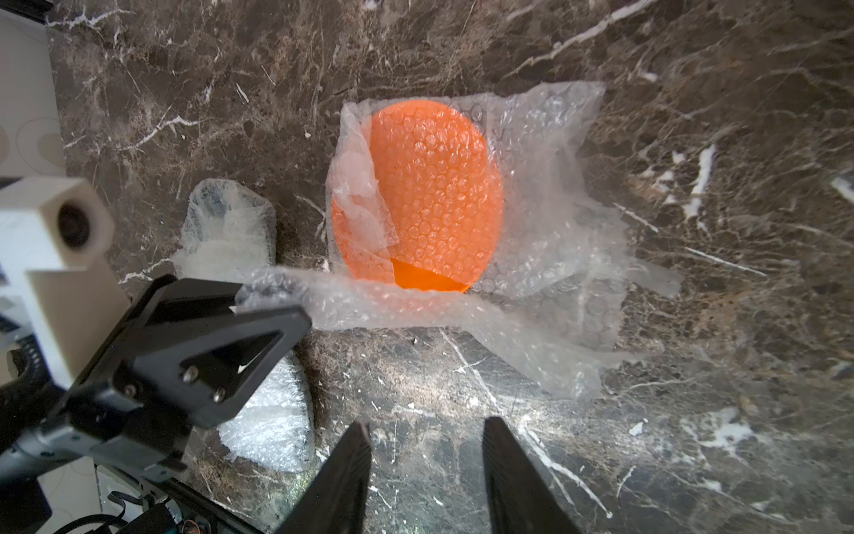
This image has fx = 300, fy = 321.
The orange plate near (x=437, y=173): how do the jaws need to move on all three axes to get there? (in inches)
0.3 in right, 1.7 in up, 6.7 in forward
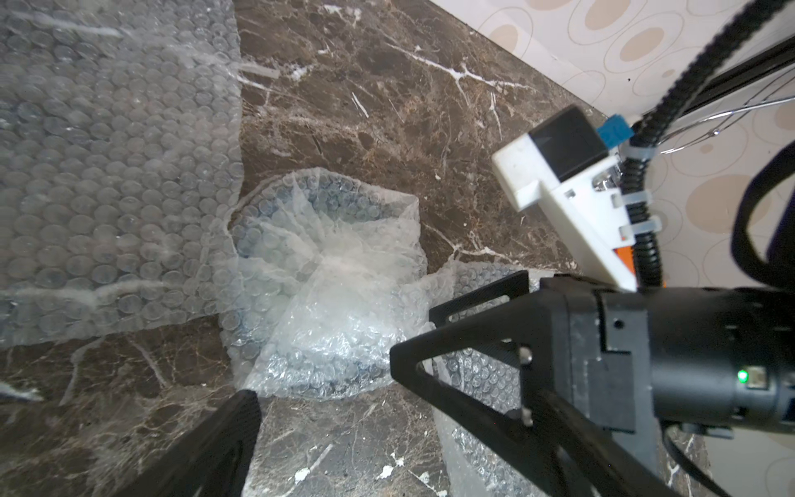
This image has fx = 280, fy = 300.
The bubble wrap near (x=122, y=168): how do the jaws need to move on all three axes to get there? (in inches)
6.6 in left, 2.0 in up, 4.4 in forward
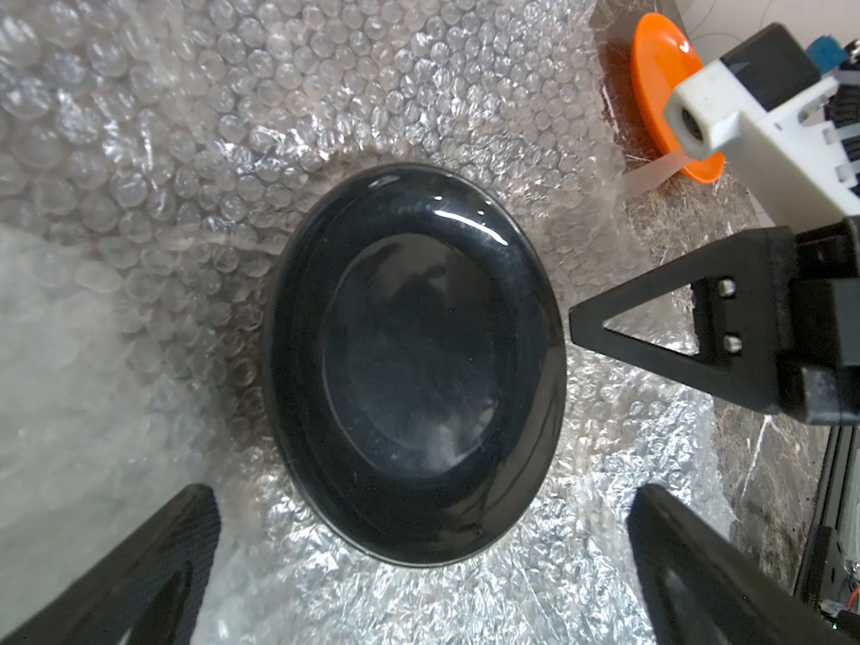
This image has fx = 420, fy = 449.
The orange plate near (x=664, y=60): how do the jaws need to move on all three axes to get there? (in inches)
8.8 in right, 3.0 in up, 14.3 in forward
